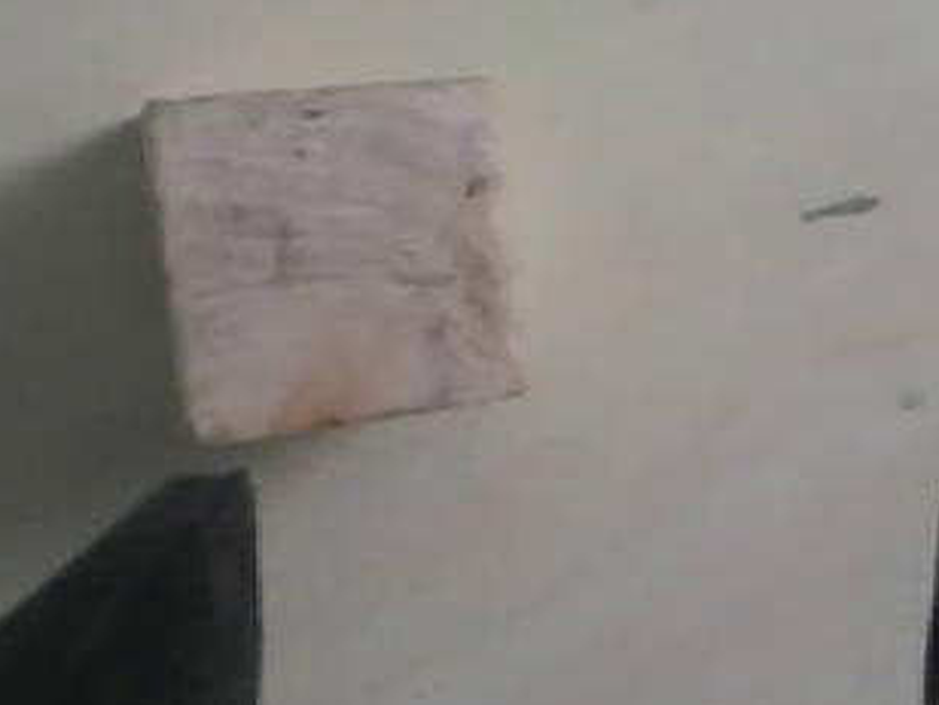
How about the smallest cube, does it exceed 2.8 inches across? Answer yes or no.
no
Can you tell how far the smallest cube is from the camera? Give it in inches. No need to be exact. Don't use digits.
seven inches
